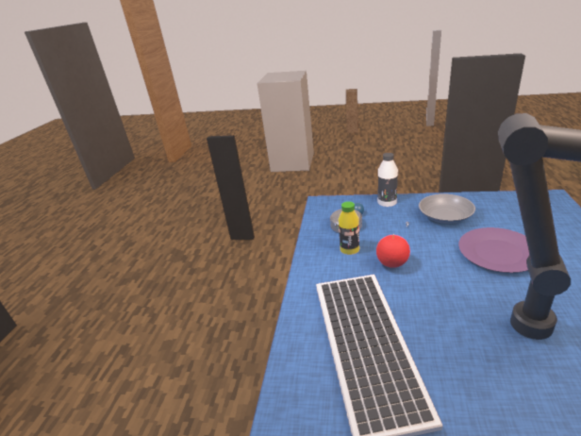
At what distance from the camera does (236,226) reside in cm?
259.7

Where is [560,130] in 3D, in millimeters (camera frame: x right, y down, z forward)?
(368, -119, 510)

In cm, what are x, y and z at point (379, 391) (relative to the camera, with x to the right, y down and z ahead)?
(14.0, 27.1, 59.1)

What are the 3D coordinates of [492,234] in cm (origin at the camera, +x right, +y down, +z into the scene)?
(49.8, 4.1, 92.4)

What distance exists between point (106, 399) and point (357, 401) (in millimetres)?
1491

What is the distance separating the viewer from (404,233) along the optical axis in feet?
3.252

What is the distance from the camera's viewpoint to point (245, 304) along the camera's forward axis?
2093mm

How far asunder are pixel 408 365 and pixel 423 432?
4.29 inches

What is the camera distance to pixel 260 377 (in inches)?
65.78

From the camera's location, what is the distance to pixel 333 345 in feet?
2.250

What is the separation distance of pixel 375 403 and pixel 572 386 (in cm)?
31.2

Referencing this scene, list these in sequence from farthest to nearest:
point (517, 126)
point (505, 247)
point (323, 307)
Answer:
point (505, 247) → point (323, 307) → point (517, 126)

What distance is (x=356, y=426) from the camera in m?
0.551

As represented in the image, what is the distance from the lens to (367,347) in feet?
2.202

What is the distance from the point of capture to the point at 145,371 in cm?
179.0

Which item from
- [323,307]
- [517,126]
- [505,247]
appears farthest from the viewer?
[505,247]

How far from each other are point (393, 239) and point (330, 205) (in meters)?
0.343

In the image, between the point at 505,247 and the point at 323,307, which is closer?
the point at 323,307

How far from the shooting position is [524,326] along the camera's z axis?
2.128 feet

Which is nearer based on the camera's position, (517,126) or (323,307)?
(517,126)

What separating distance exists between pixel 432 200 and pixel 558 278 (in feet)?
1.693

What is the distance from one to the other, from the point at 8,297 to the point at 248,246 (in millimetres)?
1397
